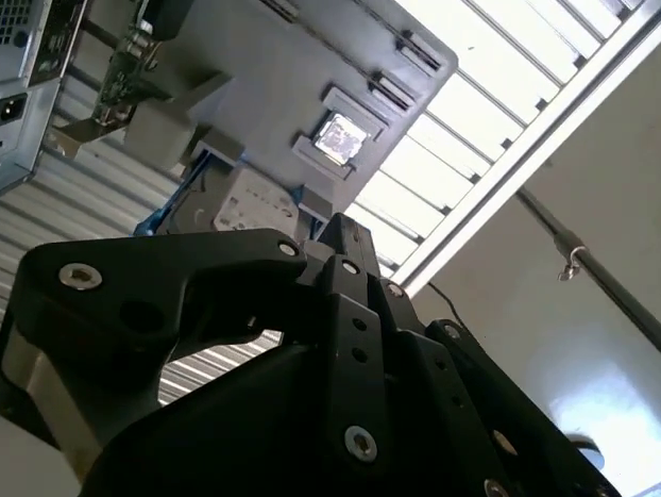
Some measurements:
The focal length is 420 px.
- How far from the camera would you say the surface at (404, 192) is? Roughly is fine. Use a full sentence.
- The camera is separated from the surface at (404, 192) by 39 centimeters.
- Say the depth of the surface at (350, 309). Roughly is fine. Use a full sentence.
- The z-distance from the camera to the surface at (350, 309) is 9 centimeters.
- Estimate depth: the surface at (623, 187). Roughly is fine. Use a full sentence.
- The camera is separated from the surface at (623, 187) by 124 centimeters.
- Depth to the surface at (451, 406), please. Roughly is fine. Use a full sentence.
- From the viewpoint of this photo, the surface at (451, 406) is 8 centimeters away.
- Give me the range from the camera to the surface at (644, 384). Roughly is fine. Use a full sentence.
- The surface at (644, 384) appears at a camera distance of 170 centimeters.
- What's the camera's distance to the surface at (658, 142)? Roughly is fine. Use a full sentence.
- The surface at (658, 142) appears at a camera distance of 116 centimeters.
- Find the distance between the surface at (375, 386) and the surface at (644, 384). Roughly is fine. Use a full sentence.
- The surface at (375, 386) and the surface at (644, 384) are 213 centimeters apart.
